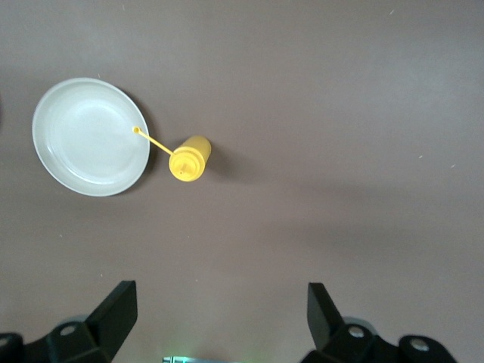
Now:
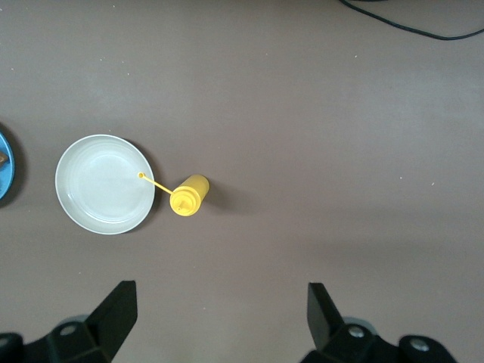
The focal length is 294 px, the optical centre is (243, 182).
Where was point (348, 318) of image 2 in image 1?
on the gripper
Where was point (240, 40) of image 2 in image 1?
out of view
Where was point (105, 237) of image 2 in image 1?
[91, 198]
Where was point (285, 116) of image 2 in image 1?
[304, 77]
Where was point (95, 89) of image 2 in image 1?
[82, 23]
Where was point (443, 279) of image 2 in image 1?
[446, 264]
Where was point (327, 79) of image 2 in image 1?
[356, 37]
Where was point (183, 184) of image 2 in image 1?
[185, 145]
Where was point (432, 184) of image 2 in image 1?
[452, 165]
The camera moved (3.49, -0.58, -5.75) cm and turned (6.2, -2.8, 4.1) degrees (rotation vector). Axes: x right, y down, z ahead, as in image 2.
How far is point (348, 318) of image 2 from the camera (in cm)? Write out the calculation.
Match in image 1: it moves with the camera, so can't triangulate
Depth ≈ 60.9 cm
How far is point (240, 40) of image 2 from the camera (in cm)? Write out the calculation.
Match in image 1: out of view, so can't triangulate
Depth ≈ 53.9 cm
